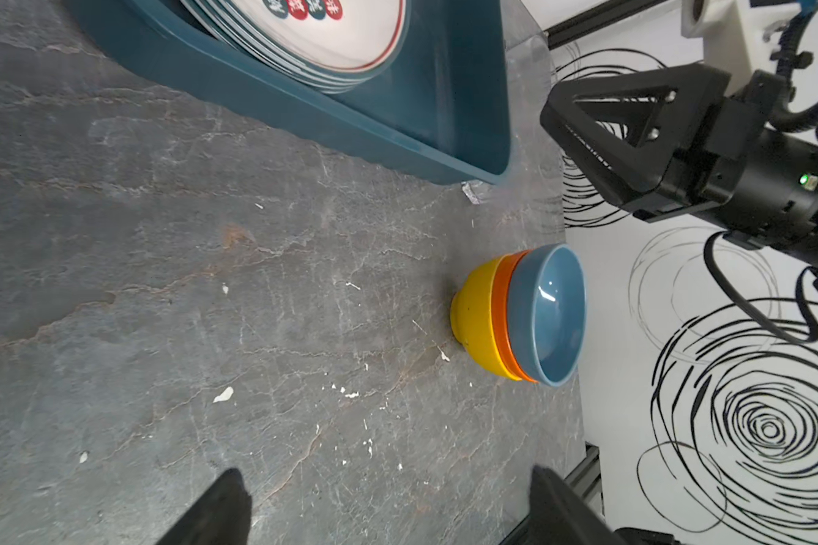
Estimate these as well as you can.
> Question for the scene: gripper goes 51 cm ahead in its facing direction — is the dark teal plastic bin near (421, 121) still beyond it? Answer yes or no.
no
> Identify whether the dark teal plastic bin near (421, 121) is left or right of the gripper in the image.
right
